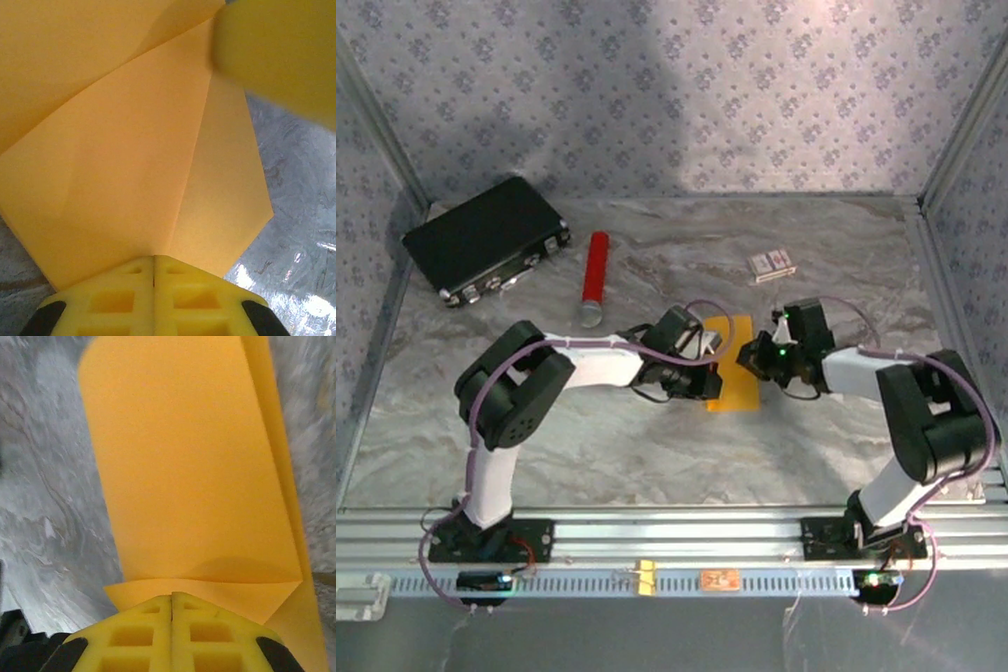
### How long would a straight line from the point at column 152, row 293 to the paper @ column 101, row 138 be (centimetres)? Use a full sentence.
The estimated distance from the paper @ column 101, row 138 to the point at column 152, row 293 is 4.1 cm.

### How long would a straight line from the point at column 93, row 155 to the point at column 92, row 227 be (centimetres)? Use a full sentence.
The estimated distance from the point at column 92, row 227 to the point at column 93, row 155 is 2.0 cm.

### How long would a straight line from the point at column 7, row 324 to the point at column 0, row 260 be (centimetres)? Use a full sentence.
The estimated distance from the point at column 0, row 260 to the point at column 7, row 324 is 1.7 cm.

### How long would a straight line from the point at column 159, row 66 to the point at column 143, row 13 be (centimetres)? Use a full sentence.
The estimated distance from the point at column 143, row 13 to the point at column 159, row 66 is 1.5 cm.

### Please verify whether the lens is less than 10 cm from the paper @ column 101, row 138. Return a boolean.
true

### What depth does the camera see the point at column 152, row 293 at (centimetres)? Use a full sentence.
In camera coordinates, the point at column 152, row 293 has a depth of 6.6 cm.

### closer to camera: the point at column 0, row 260 or the point at column 159, row 66? Use a full sentence.
Looking at the point at column 0, row 260 and the point at column 159, row 66, the camera sits closer to the point at column 0, row 260.

